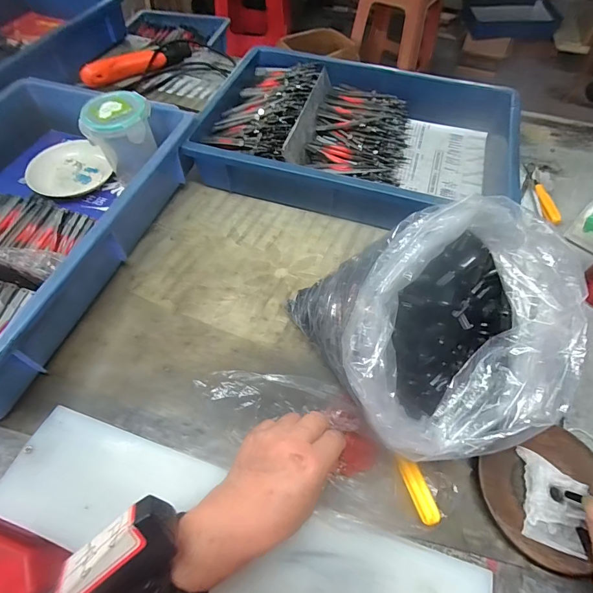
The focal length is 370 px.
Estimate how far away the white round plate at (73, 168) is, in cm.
52.8
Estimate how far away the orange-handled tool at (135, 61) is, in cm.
68.4
